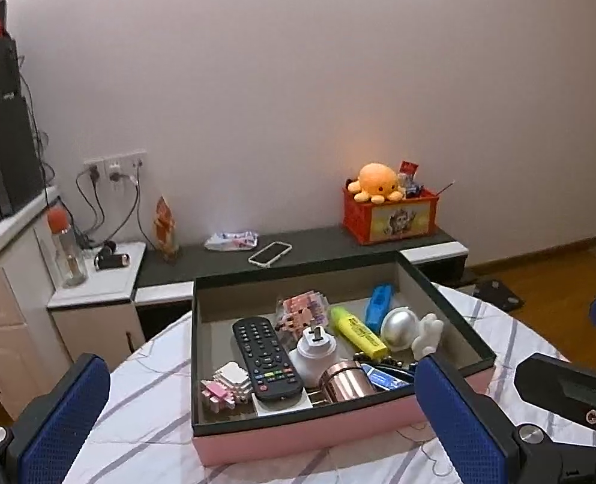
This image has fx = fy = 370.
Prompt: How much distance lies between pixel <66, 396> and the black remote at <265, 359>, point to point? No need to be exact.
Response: 29 centimeters

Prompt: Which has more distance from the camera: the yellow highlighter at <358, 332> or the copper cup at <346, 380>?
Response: The yellow highlighter

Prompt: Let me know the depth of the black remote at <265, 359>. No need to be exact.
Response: 36 centimeters

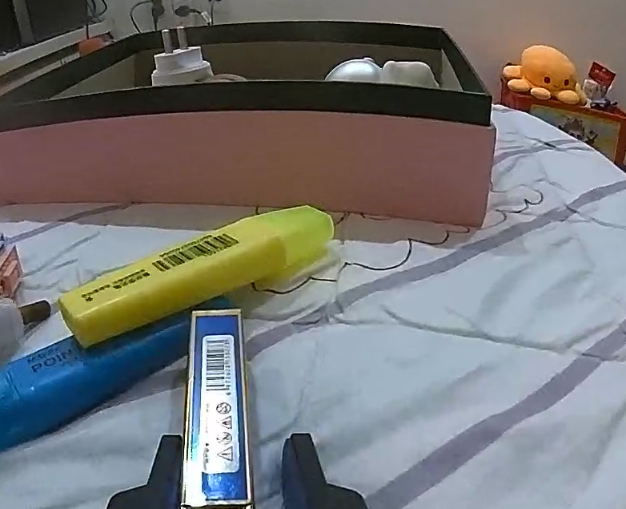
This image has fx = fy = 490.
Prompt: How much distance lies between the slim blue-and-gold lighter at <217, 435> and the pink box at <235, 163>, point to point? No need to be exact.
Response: 14 centimeters

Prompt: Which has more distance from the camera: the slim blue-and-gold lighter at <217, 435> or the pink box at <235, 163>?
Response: The pink box

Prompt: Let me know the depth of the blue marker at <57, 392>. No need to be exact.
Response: 12 centimeters

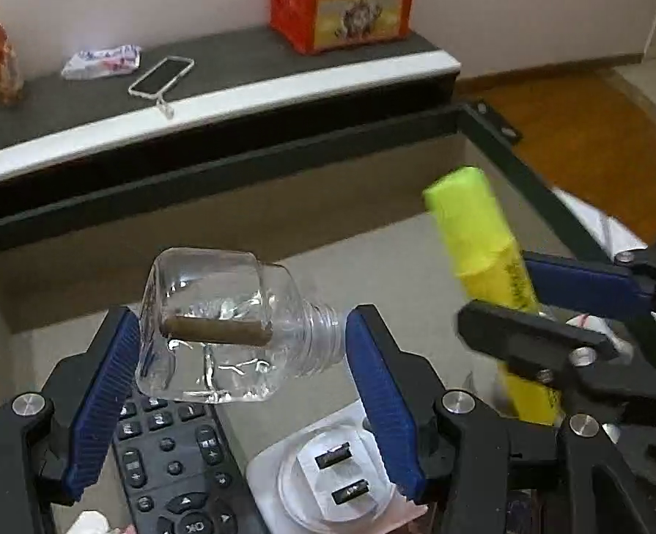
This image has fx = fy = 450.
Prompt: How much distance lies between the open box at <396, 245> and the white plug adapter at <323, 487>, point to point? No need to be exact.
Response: 16 centimeters

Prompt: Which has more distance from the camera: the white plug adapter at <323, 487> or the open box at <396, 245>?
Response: The open box

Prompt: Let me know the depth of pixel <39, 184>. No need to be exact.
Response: 73 centimeters

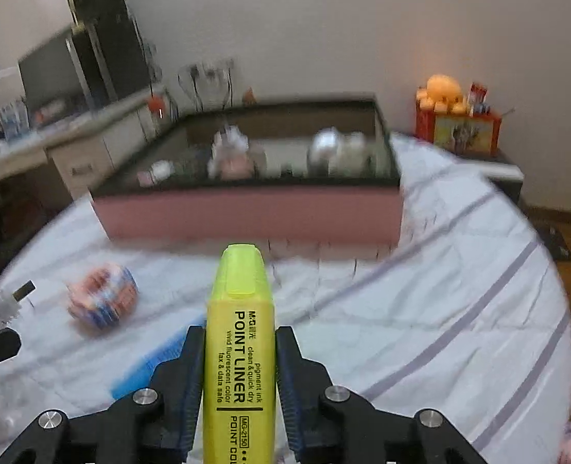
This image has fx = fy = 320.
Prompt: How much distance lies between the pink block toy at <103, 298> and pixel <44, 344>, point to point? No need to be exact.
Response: 7 centimeters

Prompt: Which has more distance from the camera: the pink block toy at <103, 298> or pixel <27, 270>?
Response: Pixel <27, 270>

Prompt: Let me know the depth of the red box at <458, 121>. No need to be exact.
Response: 100 centimeters

